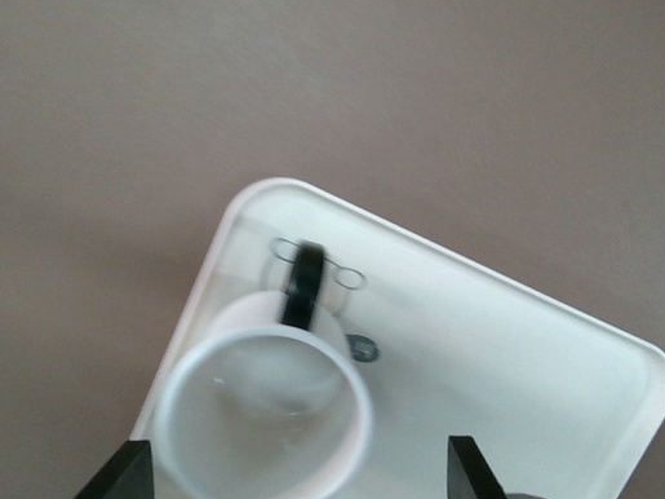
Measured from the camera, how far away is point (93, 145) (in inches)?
11.16

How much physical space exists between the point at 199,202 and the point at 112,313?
86 millimetres

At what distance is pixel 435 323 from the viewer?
1.024 ft

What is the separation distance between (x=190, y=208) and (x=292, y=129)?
0.245 ft

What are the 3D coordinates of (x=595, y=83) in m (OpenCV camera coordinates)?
(0.156, -0.098, 0.296)

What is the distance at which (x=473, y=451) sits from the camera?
136 millimetres

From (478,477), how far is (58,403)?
27.8cm

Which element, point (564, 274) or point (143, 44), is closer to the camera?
point (143, 44)

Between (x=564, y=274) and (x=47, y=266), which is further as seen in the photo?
(x=564, y=274)

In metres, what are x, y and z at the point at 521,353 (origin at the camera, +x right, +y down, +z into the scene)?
(0.121, 0.067, 0.319)

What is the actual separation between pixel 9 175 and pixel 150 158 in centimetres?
8.0

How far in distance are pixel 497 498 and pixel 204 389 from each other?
8.41 inches

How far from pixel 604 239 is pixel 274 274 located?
0.679 ft

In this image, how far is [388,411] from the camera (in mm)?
320

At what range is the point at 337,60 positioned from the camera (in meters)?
0.285

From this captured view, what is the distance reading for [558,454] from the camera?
333 mm

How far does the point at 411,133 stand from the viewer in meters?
0.294

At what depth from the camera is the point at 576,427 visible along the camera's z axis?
33.0 cm

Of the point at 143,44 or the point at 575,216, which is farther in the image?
the point at 575,216

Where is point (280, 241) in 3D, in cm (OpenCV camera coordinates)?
(-3.0, -0.5, 29.5)

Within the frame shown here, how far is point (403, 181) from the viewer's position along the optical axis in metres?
0.298
